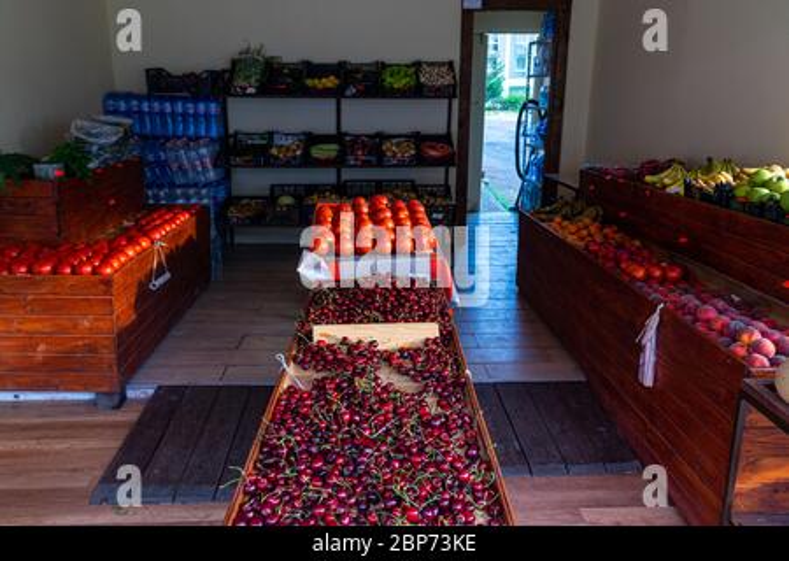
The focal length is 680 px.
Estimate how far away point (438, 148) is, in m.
6.555
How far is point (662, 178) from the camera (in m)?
3.916
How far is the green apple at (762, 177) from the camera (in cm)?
308.6
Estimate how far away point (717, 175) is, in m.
3.609
